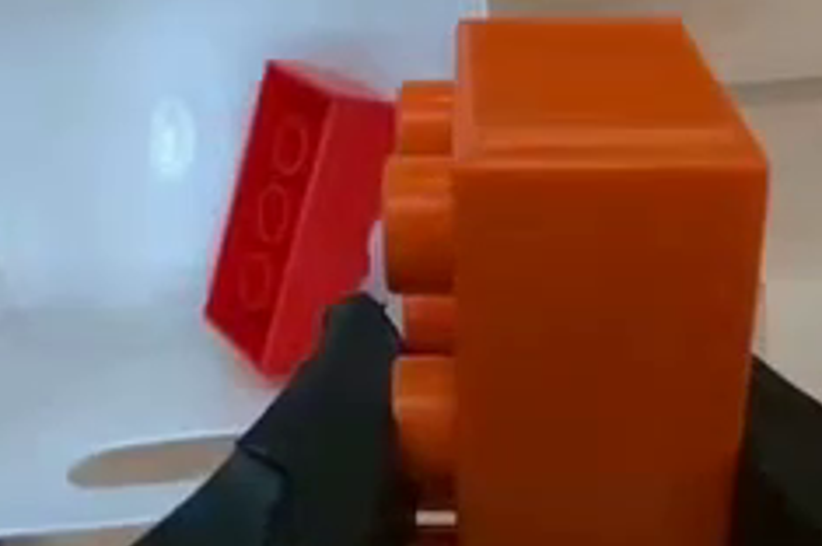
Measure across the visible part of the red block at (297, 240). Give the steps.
Actual size ≈ 6.7 cm
Endpoints: (264, 372), (339, 77)
Apparent size = sqrt((339 - 264)^2 + (372 - 77)^2) = 304 px
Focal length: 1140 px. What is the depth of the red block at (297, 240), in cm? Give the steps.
Depth = focal length * actual size / apparent size = 1140 * 6.7 / 304 = 25.1 cm
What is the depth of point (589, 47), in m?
0.096
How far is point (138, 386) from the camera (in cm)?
25.7
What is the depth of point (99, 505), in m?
0.212
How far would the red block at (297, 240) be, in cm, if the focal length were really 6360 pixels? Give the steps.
Depth = focal length * actual size / apparent size = 6360 * 6.7 / 304 = 140.2 cm
